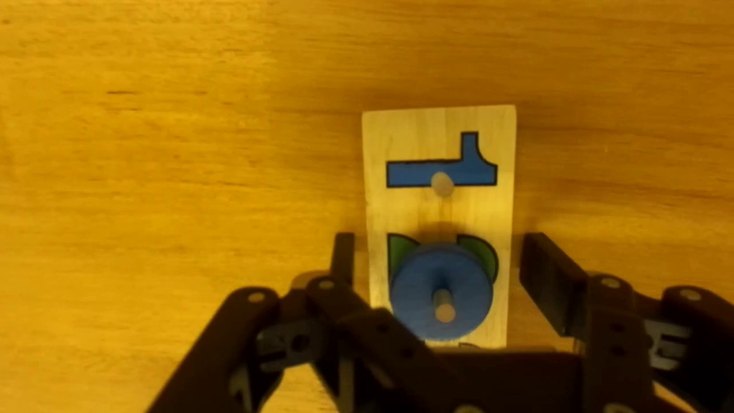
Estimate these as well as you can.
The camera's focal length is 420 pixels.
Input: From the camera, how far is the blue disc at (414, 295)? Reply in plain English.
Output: Depth: 15.7 cm.
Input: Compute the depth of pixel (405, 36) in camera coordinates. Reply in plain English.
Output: Pixel (405, 36) sits about 15.2 cm away.
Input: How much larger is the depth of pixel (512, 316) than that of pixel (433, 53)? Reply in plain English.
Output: Estimated 2.5 cm.
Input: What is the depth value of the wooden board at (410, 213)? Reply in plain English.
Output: 16.7 cm from the camera.
